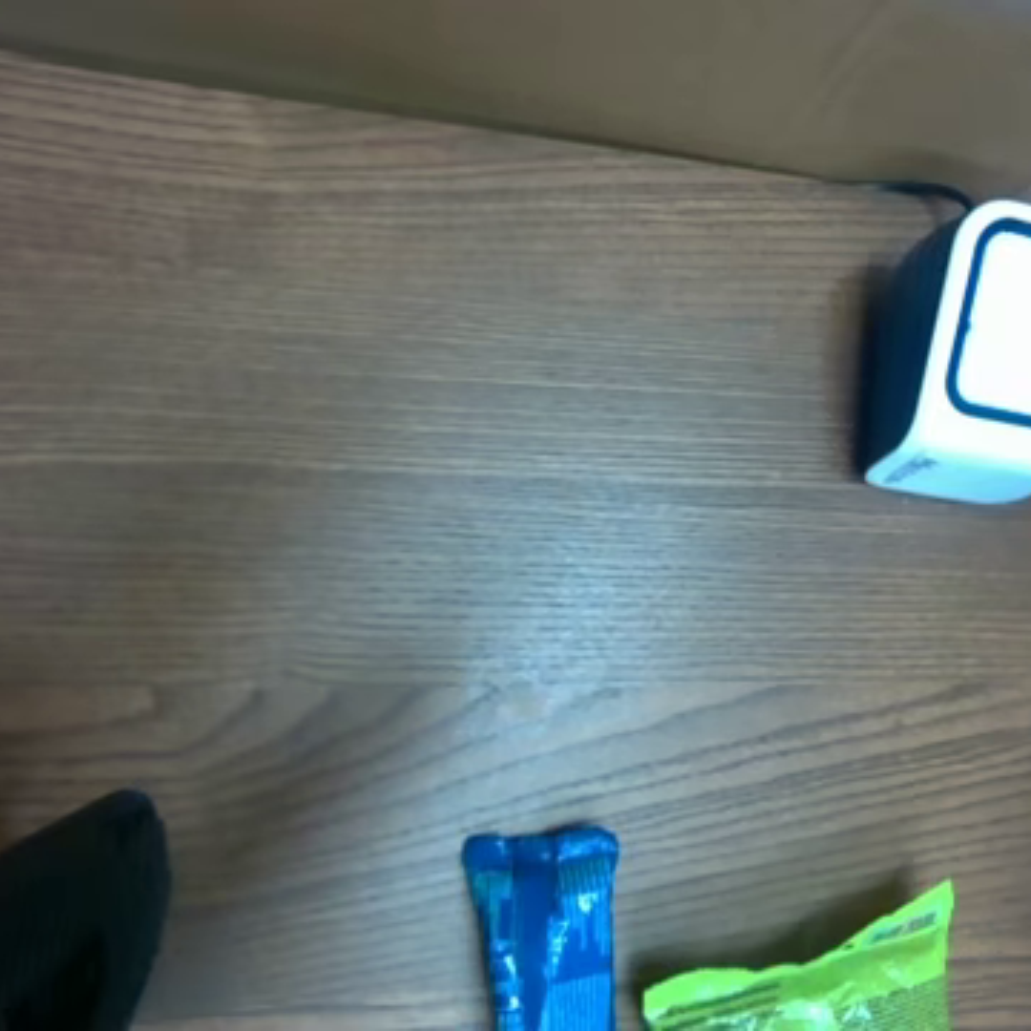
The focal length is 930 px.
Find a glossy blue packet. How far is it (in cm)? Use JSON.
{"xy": [539, 874], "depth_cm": 36.8}
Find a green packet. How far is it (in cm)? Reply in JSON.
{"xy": [872, 986], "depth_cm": 39.0}
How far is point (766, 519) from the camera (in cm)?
44.3
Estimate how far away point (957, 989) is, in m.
0.434
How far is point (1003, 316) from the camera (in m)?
0.402
